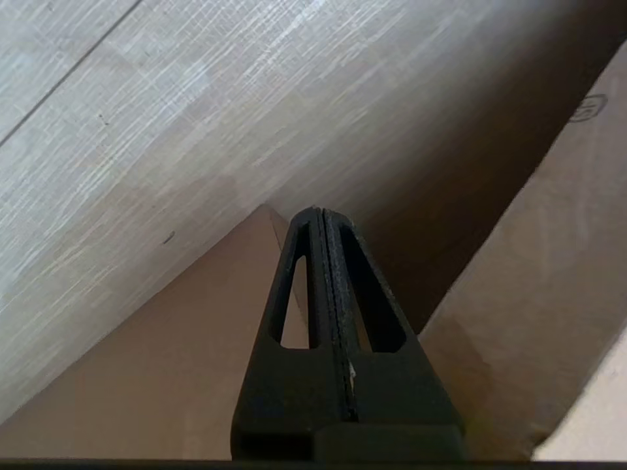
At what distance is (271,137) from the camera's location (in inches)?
8.27

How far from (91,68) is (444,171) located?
0.191 m

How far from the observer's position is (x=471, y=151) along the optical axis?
0.825 ft

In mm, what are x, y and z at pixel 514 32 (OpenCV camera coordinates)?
(98, -99, 213)

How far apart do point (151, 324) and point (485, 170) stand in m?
0.216

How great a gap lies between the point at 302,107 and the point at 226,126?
0.124 feet

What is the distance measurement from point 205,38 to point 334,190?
0.341 feet

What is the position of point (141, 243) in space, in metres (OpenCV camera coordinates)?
(-0.093, 0.004, 0.221)

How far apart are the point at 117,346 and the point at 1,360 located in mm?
71

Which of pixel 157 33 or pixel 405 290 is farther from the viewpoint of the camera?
pixel 405 290

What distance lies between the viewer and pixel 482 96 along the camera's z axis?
9.08 inches

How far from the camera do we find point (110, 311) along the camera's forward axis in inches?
9.47

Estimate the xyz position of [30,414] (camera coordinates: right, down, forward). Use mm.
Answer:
(-175, 111, 246)

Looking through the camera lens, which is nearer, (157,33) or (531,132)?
(157,33)

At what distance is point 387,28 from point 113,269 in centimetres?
18.5

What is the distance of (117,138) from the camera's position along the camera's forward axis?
18.6cm

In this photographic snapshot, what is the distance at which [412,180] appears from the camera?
25.2 cm

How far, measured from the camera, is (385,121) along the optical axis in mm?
223

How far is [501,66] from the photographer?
0.223m

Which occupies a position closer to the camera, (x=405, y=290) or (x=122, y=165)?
(x=122, y=165)

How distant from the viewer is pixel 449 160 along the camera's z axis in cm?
25.1
